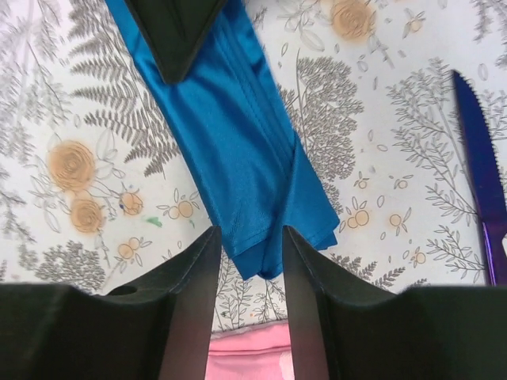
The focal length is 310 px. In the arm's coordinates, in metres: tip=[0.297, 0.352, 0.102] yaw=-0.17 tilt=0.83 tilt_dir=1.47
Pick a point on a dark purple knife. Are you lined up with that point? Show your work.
Dark purple knife: pixel (488, 189)
Where the gripper would land if it went straight down: (260, 216)
Gap right in the picture ≈ 0.159 m
Gap up in the picture ≈ 0.019 m
Picture right, in the arm's axes = (cos(yaw), sin(yaw)) = (cos(-0.17), sin(-0.17)) = (0.986, -0.169)
Picture up, in the arm's axes = (-sin(yaw), cos(yaw)) = (0.169, 0.986)
Move = gap right × picture right + gap up × picture up = 0.159 × (0.986, -0.169) + 0.019 × (0.169, 0.986) = (0.160, -0.008) m
Goal = tip + move = (0.297, 0.352) + (0.160, -0.008) = (0.457, 0.344) m
Distance to move = √(0.160² + (-0.008)²) = 0.160 m
Lined up (within 0.02 m)? 0.160 ≥ 0.02, so no
